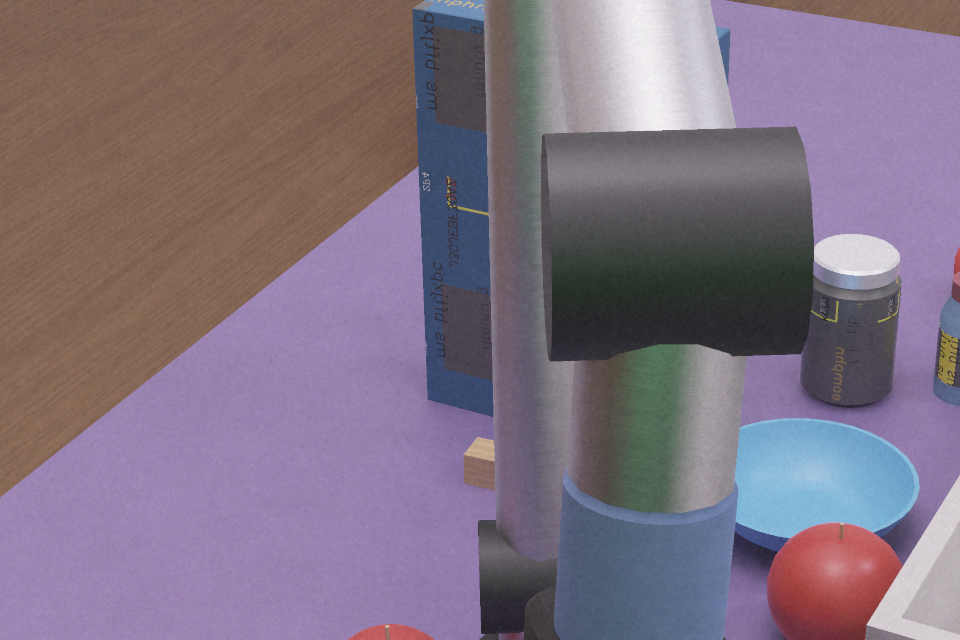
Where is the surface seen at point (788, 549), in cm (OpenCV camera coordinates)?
(18.1, 13.4, 121.7)

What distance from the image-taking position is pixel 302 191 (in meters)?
3.238

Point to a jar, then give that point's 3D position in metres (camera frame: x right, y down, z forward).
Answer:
(852, 321), at (0.257, 0.001, 1.436)

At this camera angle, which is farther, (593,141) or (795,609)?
(795,609)

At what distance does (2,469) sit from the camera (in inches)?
100.89

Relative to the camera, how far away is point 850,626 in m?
1.188

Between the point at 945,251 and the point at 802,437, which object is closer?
the point at 802,437

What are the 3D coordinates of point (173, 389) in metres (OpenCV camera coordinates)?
(-0.224, 0.051, 1.518)

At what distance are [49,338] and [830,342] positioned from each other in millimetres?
1628

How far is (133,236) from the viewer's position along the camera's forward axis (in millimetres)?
3114

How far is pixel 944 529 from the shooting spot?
113.7 cm

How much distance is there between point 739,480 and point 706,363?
83.1 cm

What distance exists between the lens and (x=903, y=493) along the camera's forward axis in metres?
1.336

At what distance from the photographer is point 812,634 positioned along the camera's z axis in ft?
3.926

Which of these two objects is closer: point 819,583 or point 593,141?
point 593,141

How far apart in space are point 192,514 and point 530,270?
404mm

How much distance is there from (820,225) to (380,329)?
0.394 metres

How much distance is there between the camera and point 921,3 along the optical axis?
389.2 cm
